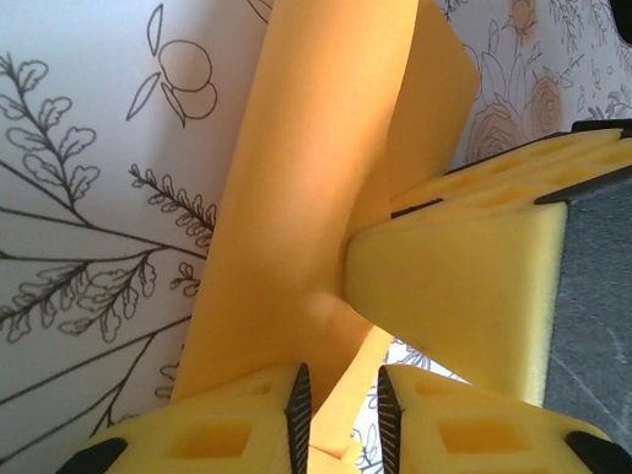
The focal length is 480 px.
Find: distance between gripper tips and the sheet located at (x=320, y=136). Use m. 0.049 m
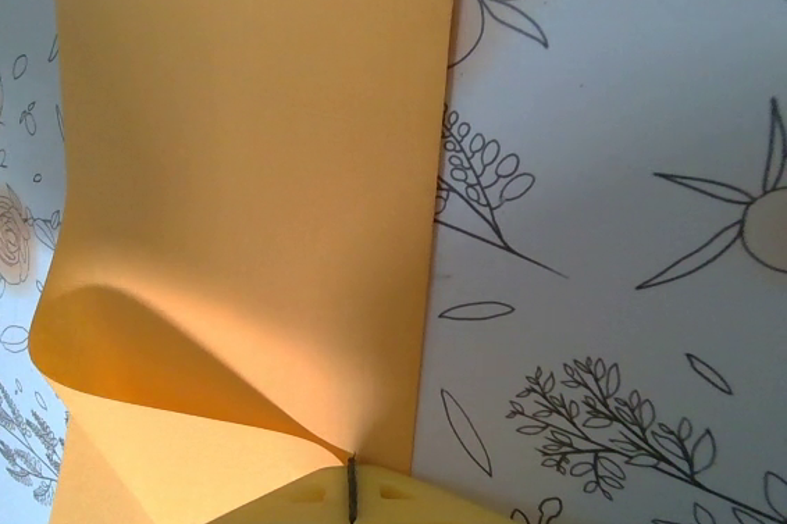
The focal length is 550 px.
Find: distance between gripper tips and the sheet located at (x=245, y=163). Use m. 0.061 m
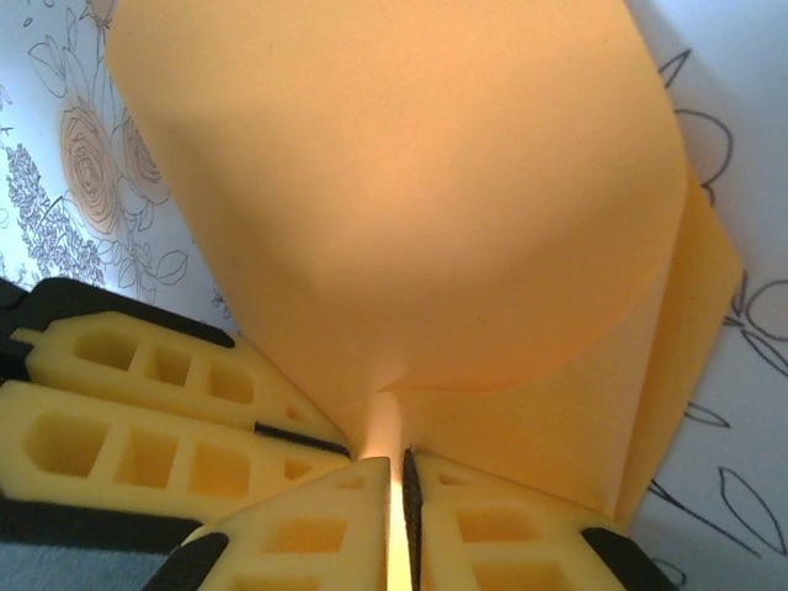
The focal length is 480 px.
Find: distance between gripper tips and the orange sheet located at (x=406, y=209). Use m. 0.052 m
